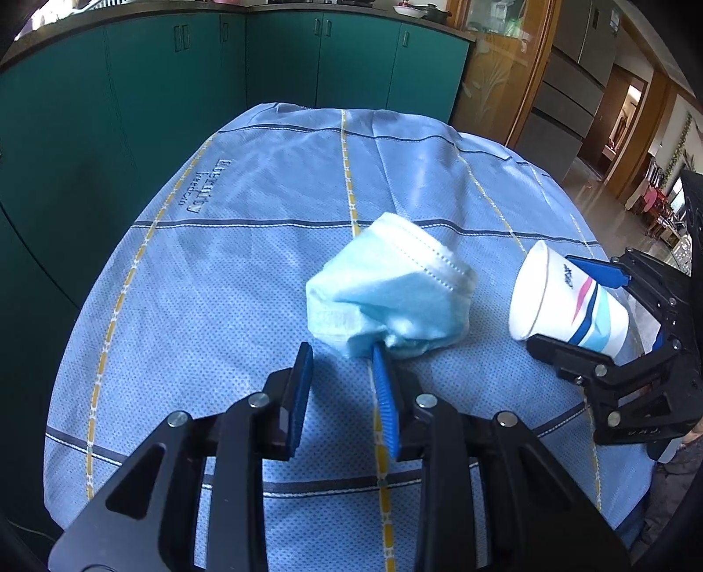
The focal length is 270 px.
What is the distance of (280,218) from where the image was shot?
0.186 metres

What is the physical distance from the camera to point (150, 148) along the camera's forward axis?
0.554m

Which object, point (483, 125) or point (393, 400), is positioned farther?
point (483, 125)

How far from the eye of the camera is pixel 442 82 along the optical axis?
46.48 inches

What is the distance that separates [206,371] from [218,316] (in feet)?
0.104

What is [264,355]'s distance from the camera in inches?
4.96

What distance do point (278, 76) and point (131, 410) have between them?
1.640 metres

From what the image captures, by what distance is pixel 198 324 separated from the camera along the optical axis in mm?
131

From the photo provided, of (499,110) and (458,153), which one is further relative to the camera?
(499,110)

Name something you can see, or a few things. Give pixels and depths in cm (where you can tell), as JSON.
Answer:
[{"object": "grey refrigerator", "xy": [570, 87]}, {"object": "crumpled blue face mask", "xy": [387, 289], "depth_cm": 10.1}, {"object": "light blue cloth", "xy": [219, 264], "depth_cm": 15.7}]

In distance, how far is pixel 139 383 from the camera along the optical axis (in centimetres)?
10.5

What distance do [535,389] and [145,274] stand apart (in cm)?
25.7

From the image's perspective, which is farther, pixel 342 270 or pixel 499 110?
pixel 499 110

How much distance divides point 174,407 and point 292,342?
0.232 feet

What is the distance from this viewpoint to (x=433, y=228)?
19.4 centimetres

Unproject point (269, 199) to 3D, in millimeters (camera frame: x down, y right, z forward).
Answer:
(-64, -55, 198)

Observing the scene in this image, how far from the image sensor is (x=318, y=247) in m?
0.174

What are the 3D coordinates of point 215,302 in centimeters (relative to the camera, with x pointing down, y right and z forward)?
(1.1, -7.0, 14.0)
